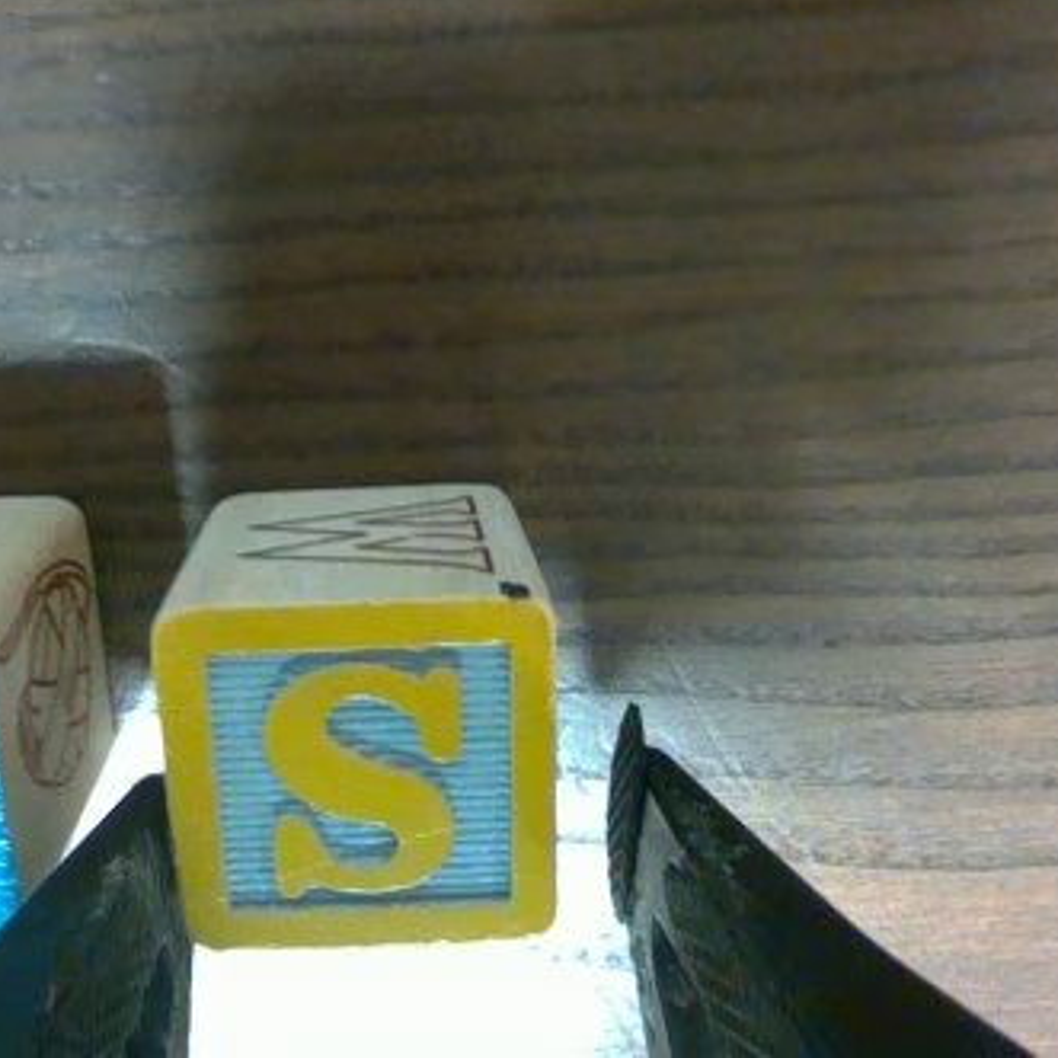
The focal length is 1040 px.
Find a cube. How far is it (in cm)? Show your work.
Location: (359, 612)
Edges: (164, 725), (553, 707)
Span in pixels = √((553 − 164)² + (725 − 707)²) = 389 px
True span ≈ 2.9 cm
Distance from the camera = focal length × true span ÷ span in pixels = 1040 × 2.9 ÷ 389 = 7.8 cm
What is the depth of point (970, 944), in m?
0.117
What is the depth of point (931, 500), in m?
0.104
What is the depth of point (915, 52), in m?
0.093
